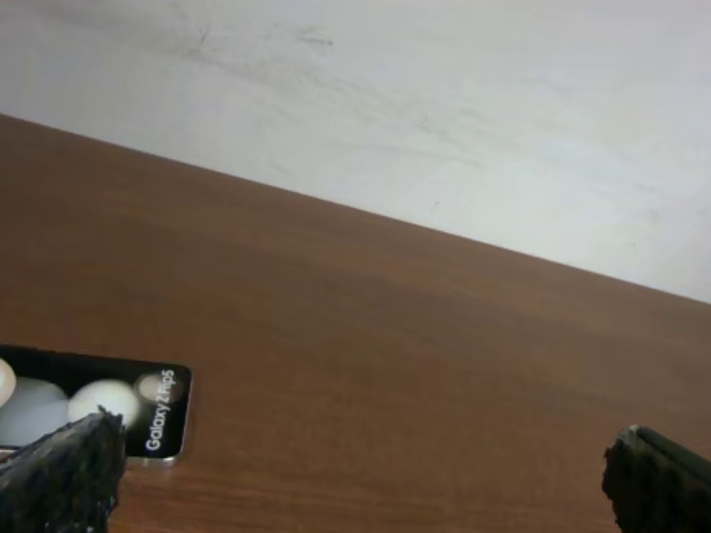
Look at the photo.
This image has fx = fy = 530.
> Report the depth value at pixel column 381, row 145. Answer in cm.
about 59.9 cm
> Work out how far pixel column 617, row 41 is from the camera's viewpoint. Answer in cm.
about 54.2 cm
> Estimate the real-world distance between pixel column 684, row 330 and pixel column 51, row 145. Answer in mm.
about 731 mm
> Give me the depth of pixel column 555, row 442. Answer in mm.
about 379 mm
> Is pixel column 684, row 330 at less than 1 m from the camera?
yes
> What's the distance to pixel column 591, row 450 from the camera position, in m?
about 0.382 m
